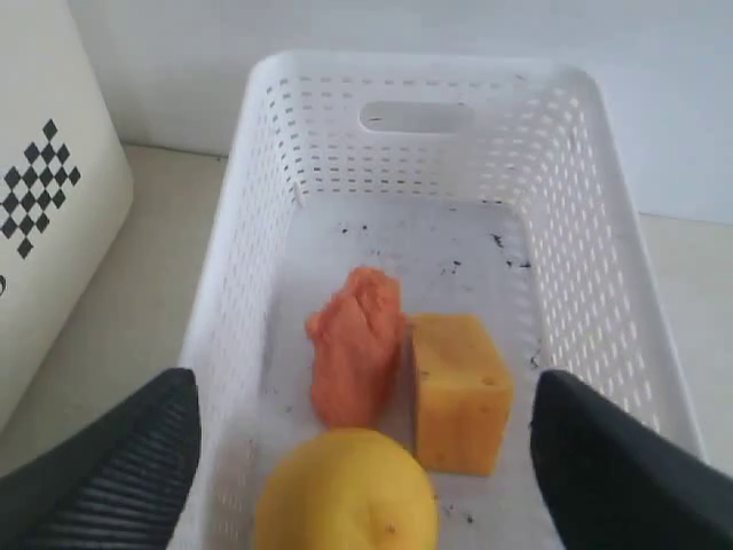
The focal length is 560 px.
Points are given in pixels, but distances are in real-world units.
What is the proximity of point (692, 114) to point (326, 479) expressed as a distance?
216 millimetres

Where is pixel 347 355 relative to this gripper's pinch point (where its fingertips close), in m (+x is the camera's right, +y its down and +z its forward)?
(-0.008, 0.007, 0.101)

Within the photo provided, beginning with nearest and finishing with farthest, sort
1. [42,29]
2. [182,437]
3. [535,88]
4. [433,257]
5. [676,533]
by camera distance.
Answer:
[676,533]
[182,437]
[42,29]
[535,88]
[433,257]

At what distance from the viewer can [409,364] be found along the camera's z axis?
236 millimetres

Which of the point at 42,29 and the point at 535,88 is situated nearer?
the point at 42,29

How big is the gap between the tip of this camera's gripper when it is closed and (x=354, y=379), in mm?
103

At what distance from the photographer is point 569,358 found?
0.767 ft

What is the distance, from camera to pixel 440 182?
296 millimetres

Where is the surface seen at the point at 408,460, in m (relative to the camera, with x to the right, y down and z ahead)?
(0.014, 0.067, 0.183)

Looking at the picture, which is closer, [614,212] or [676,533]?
[676,533]

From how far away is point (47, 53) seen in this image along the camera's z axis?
0.681 ft

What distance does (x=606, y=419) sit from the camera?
94mm

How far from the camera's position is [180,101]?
11.78 inches

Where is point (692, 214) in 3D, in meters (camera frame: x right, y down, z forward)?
(0.173, -0.020, 0.301)

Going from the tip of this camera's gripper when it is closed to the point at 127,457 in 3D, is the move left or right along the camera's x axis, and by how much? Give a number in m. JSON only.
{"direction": "left", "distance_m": 0.036}

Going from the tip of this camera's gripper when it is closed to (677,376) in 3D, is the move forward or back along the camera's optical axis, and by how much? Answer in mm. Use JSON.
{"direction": "forward", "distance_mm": 43}

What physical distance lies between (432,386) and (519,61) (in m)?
0.139

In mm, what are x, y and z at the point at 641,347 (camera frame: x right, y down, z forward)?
(86, 29, 177)

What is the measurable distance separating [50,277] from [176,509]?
0.578 ft

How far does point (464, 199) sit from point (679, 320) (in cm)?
11.8

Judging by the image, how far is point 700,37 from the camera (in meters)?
0.220

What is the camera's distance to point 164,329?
0.876ft

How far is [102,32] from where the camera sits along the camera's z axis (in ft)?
0.892

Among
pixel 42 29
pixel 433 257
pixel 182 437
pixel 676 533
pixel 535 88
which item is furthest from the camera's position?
pixel 433 257

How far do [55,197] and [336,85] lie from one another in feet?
0.412

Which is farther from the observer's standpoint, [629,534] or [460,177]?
[460,177]

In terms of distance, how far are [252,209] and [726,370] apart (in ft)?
0.726
